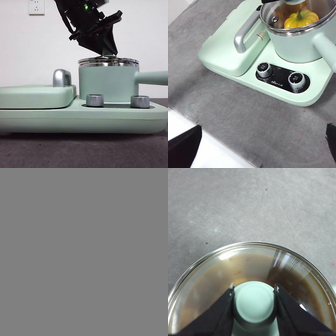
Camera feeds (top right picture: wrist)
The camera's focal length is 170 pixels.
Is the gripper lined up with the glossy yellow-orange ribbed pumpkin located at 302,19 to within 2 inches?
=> No
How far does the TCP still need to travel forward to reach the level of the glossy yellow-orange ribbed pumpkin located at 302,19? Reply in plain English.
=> Looking down the gripper's axis, the fingertips are behind the glossy yellow-orange ribbed pumpkin located at 302,19 by 304 millimetres.
